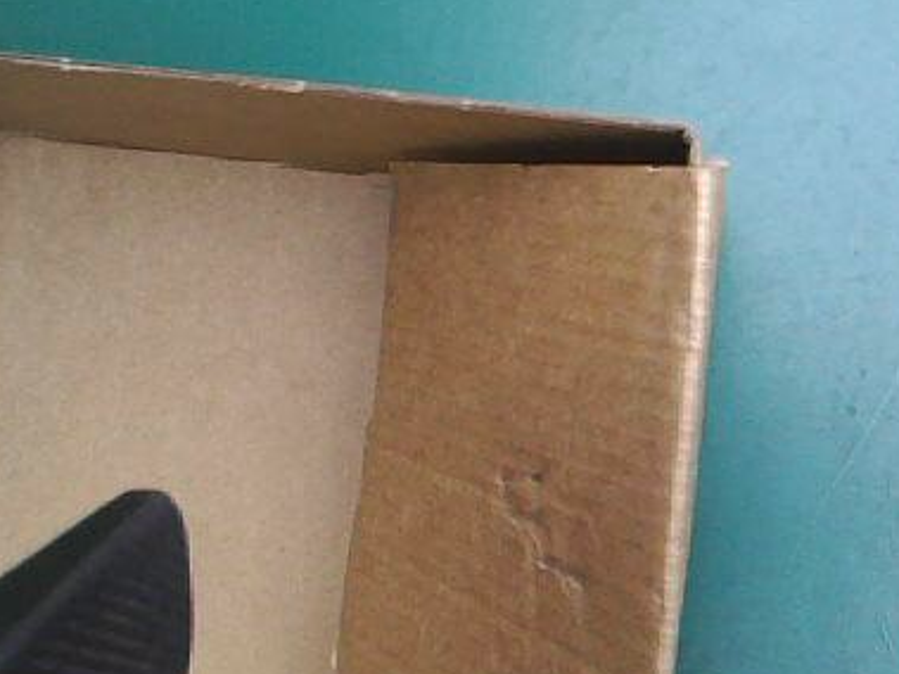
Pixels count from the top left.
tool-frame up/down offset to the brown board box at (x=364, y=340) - down by 5.5 cm
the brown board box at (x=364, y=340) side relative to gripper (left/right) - left
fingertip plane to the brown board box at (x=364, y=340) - 18.3 cm
